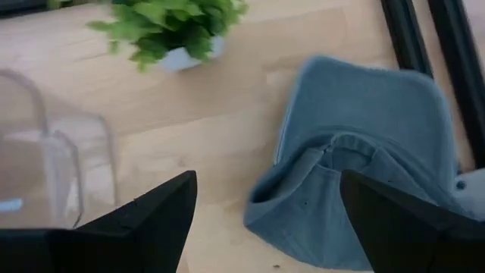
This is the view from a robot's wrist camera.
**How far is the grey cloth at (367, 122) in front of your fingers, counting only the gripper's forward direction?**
approximately 13.8 centimetres

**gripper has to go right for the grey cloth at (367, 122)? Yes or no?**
yes

